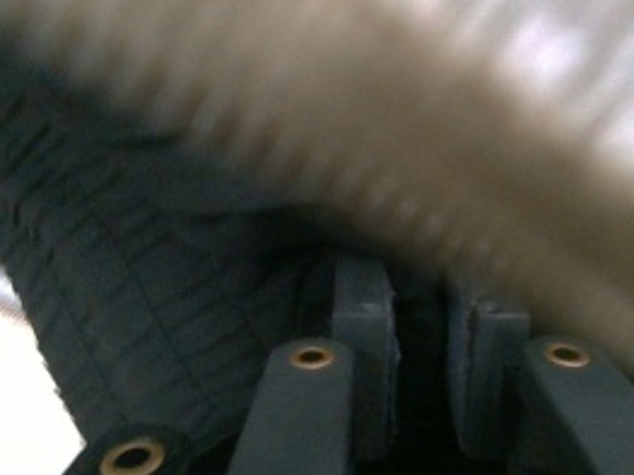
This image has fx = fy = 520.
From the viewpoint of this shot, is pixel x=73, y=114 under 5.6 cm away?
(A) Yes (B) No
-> B
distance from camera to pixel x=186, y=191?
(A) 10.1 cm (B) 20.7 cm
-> A
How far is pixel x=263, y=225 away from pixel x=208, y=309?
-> 1.8 cm
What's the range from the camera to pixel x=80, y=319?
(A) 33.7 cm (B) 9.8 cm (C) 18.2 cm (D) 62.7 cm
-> B
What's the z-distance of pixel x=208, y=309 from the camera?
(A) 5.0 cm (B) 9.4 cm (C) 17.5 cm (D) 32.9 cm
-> B
